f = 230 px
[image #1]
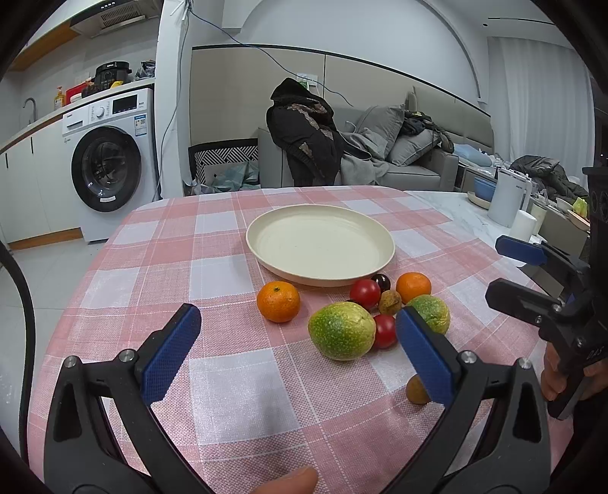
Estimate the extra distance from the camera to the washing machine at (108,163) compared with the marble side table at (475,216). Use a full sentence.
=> The washing machine at (108,163) sits deeper in the scene than the marble side table at (475,216), by 28 cm.
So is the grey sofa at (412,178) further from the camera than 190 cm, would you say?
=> no
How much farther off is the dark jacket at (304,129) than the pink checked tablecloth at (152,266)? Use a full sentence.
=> Subtracting the depth of the pink checked tablecloth at (152,266) from that of the dark jacket at (304,129) gives 69 cm.
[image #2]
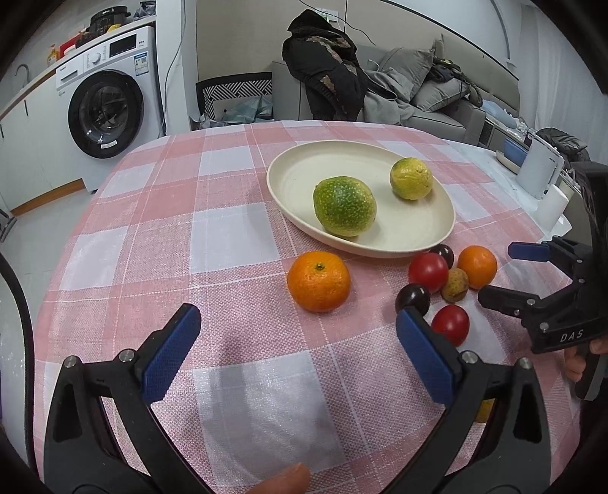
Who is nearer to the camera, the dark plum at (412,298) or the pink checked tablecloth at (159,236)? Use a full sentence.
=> Looking at the dark plum at (412,298) and the pink checked tablecloth at (159,236), what sits nearer the lens is the dark plum.
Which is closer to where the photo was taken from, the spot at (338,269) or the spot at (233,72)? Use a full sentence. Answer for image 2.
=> Of the spot at (233,72) and the spot at (338,269), the one nearer the lens is the spot at (338,269).
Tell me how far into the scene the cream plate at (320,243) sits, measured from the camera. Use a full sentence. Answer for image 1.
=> The cream plate at (320,243) sits 33 cm from the camera.
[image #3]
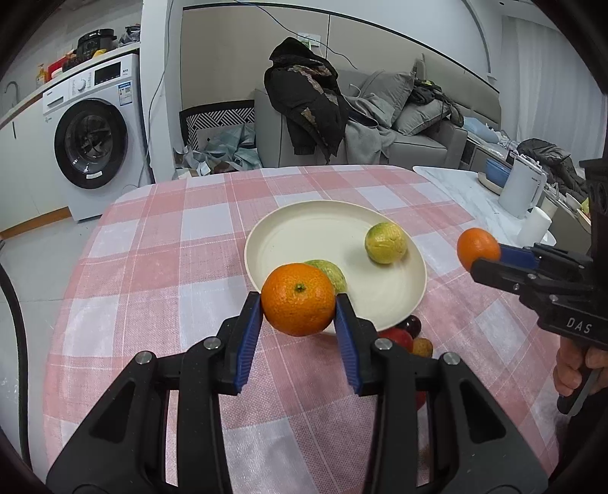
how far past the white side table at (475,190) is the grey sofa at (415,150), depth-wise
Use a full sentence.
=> Taking the white side table at (475,190) as the reference, the grey sofa at (415,150) is farther away by 42 cm.
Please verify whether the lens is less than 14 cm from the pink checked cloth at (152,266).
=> no
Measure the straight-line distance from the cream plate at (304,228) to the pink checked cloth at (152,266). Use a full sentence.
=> Measured in 3D, the distance from the cream plate at (304,228) to the pink checked cloth at (152,266) is 19 cm.
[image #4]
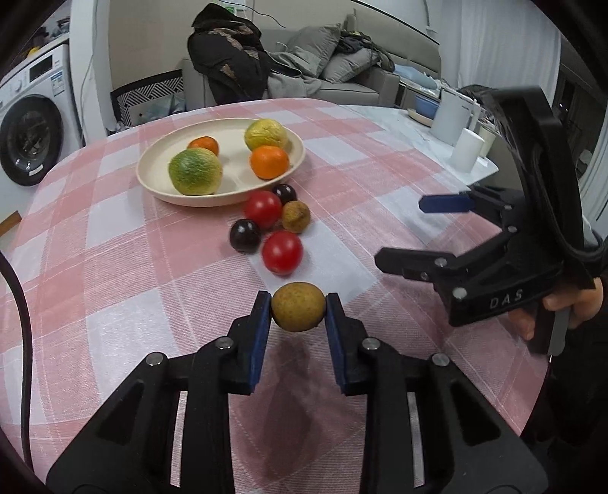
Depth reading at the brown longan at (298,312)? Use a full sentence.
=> The brown longan at (298,312) appears at a camera distance of 10 cm.
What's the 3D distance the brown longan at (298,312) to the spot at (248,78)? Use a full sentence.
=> The vector from the brown longan at (298,312) to the spot at (248,78) has a length of 98 cm.
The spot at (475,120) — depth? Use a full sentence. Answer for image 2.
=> The spot at (475,120) appears at a camera distance of 108 cm.
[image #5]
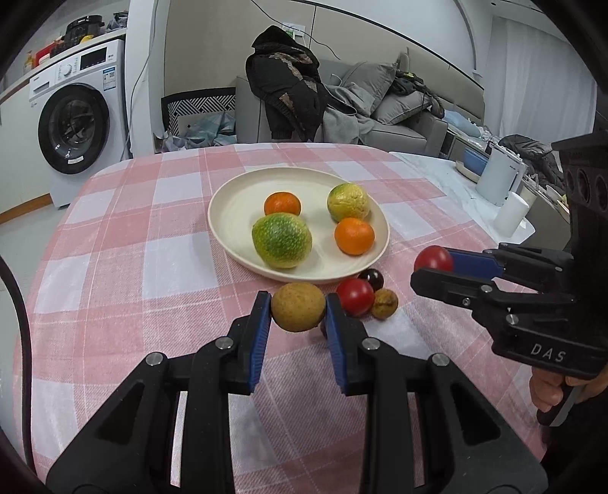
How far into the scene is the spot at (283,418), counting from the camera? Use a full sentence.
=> The spot at (283,418) is at a depth of 12 cm.
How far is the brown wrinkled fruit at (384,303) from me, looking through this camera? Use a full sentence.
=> The brown wrinkled fruit at (384,303) appears at a camera distance of 17 cm.
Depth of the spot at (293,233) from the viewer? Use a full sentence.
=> Seen from the camera, the spot at (293,233) lies at a depth of 19 cm.
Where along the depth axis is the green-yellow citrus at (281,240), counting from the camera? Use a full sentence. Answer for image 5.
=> The distance from the camera to the green-yellow citrus at (281,240) is 18 cm.
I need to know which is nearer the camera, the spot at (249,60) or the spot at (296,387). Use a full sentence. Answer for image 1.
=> The spot at (249,60) and the spot at (296,387) differ in depth, and the closer of them is the spot at (296,387).
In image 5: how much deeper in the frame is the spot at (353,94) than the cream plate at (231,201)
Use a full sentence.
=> Relative to the cream plate at (231,201), the spot at (353,94) is further back by 85 cm.
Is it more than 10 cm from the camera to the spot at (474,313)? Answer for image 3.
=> yes
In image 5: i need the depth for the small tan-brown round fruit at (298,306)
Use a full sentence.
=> In camera coordinates, the small tan-brown round fruit at (298,306) has a depth of 10 cm.
